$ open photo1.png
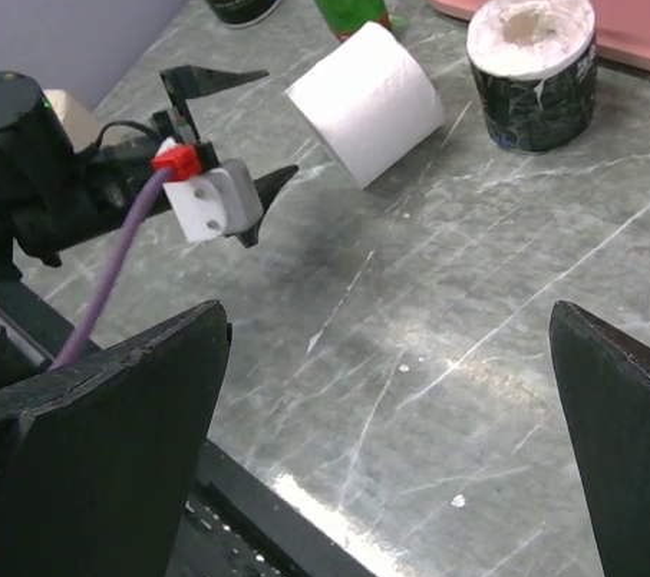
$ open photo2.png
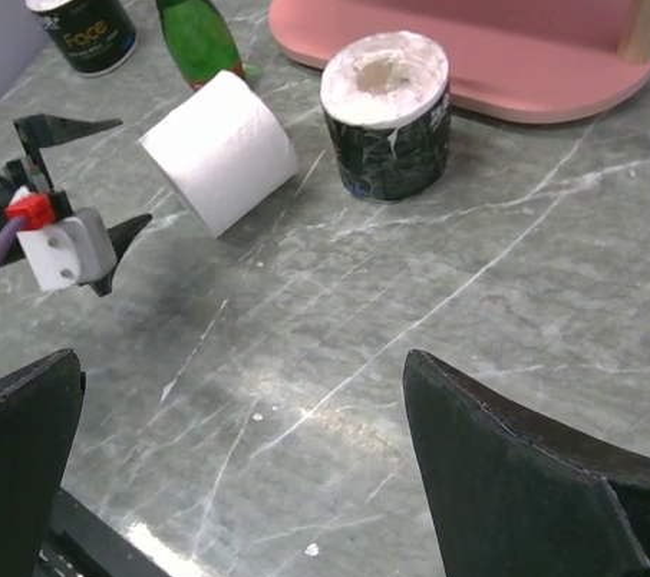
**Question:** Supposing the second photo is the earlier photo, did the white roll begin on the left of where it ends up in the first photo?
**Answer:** yes

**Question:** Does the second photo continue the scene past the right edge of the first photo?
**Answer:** yes

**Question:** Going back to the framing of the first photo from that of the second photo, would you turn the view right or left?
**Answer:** left

